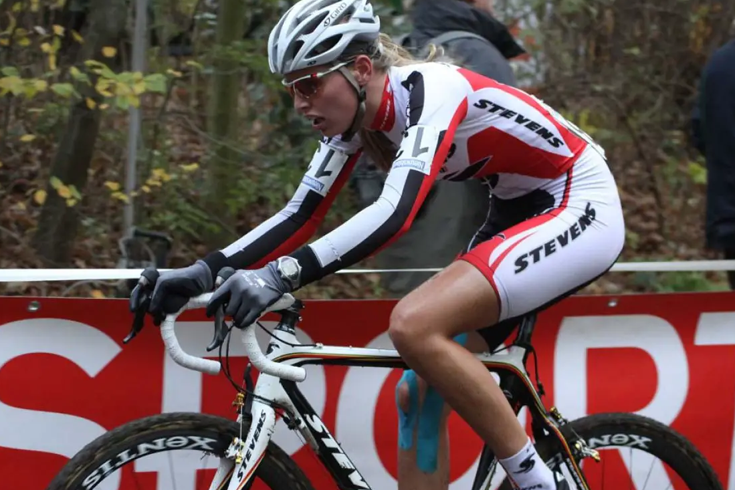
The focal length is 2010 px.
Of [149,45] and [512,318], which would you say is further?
[149,45]

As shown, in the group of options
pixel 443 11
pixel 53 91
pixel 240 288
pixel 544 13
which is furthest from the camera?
pixel 544 13

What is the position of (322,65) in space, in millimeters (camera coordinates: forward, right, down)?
(6002, -134, -538)

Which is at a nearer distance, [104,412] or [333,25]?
[333,25]

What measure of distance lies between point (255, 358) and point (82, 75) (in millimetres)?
5611

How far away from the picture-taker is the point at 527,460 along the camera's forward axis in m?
6.30

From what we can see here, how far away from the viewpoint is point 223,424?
594 centimetres

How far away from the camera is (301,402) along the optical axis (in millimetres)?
6156

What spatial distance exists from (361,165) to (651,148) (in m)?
8.65

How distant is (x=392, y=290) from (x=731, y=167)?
76.0 inches

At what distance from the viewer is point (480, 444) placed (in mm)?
8042

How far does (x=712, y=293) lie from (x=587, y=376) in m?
0.68

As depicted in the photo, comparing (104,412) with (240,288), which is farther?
(104,412)

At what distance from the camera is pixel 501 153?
21.6ft

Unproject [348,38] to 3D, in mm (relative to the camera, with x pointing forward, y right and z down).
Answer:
(6018, -58, -620)

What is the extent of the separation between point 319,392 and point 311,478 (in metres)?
0.34

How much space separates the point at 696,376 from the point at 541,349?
0.75 m

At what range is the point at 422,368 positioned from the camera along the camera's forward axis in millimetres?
5959

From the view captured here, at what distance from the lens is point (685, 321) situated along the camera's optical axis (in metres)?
8.45

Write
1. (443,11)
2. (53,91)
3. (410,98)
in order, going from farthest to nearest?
(53,91)
(443,11)
(410,98)

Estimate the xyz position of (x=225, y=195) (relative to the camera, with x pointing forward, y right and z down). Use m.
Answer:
(13.21, -0.94, -0.33)

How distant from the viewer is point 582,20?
56.7ft

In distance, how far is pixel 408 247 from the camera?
9312 millimetres
